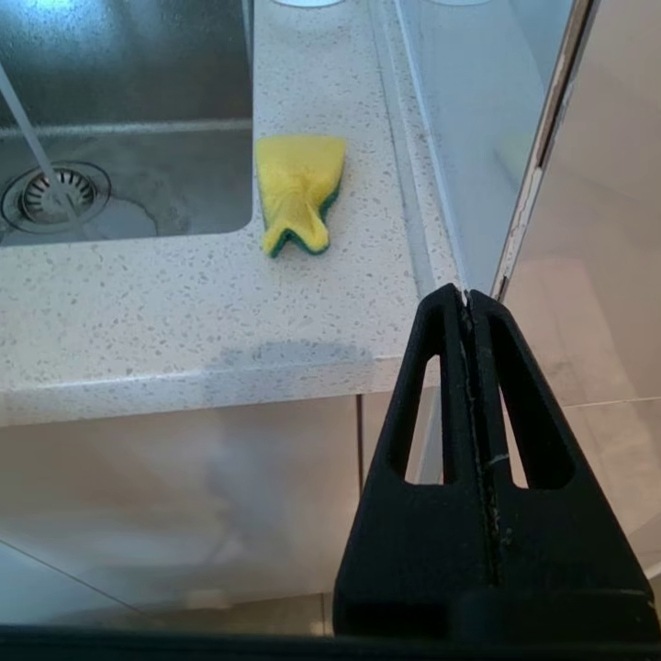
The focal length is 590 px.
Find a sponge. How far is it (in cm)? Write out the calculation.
Pixel: (296, 159)
Endpoints: (261, 195), (336, 195)
Apparent span = 336 - 261 = 75 px
True span ≈ 4.8 cm
Distance from the camera = focal length · true span / apparent span = 590 · 4.8 / 75 = 37.8 cm
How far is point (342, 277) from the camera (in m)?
0.36
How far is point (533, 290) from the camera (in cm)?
25.0
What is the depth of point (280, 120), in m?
0.44
